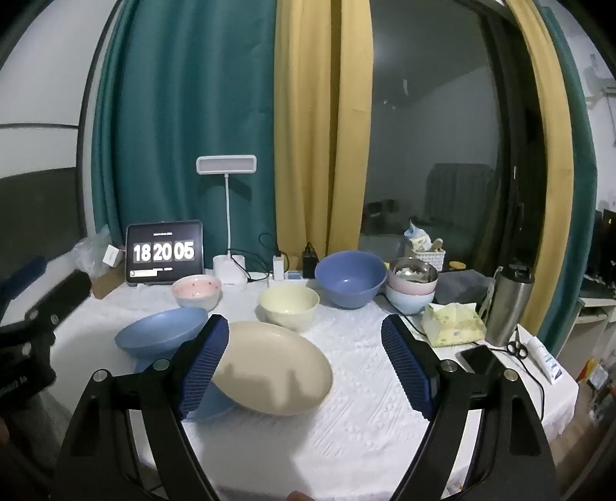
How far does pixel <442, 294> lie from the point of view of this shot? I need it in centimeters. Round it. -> 50 cm.
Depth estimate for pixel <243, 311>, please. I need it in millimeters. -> 522 mm.
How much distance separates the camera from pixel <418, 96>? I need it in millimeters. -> 762 mm.
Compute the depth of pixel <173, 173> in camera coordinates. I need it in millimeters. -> 631 mm.
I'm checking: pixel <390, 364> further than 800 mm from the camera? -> Nope.
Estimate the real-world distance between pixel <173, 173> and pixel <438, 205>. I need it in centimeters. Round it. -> 109 cm.
